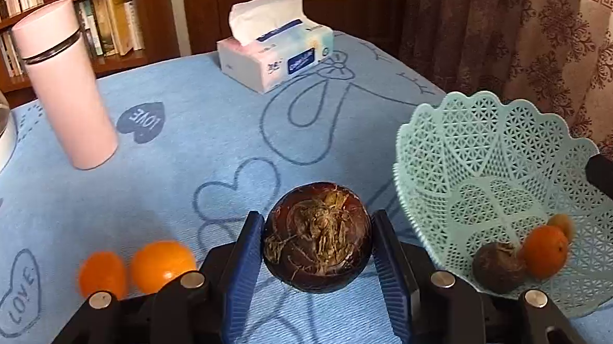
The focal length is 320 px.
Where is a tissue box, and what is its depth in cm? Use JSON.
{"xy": [287, 51], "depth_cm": 36.3}
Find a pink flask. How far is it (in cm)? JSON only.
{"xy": [70, 93], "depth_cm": 21.8}
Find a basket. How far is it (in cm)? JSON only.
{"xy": [483, 170], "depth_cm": 26.6}
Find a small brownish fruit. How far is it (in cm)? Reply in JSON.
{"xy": [498, 269], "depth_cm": 16.6}
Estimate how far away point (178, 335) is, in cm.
5.4
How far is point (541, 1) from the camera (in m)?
0.596
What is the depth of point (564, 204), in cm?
22.0
